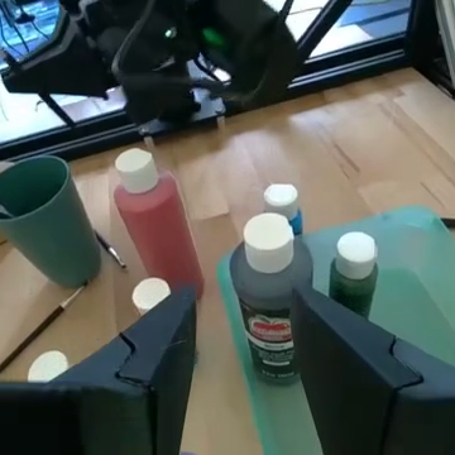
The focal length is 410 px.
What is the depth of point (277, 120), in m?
0.57
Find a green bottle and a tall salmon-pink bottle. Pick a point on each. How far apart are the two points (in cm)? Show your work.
Green bottle: at (354, 267), depth ≈ 28.1 cm
Tall salmon-pink bottle: at (145, 194), depth ≈ 30.2 cm
Gap in the image plane ≈ 15.5 cm
Depth gap = 30.2 − 28.1 = 2.1 cm
Distance = √(gap in the image plane² + depth gap²) = √(15.5² + 2.1²) = 15.6 cm
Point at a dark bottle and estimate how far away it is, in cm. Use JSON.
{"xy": [272, 260], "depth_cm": 22.4}
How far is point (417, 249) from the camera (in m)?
0.37
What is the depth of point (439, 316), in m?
0.34
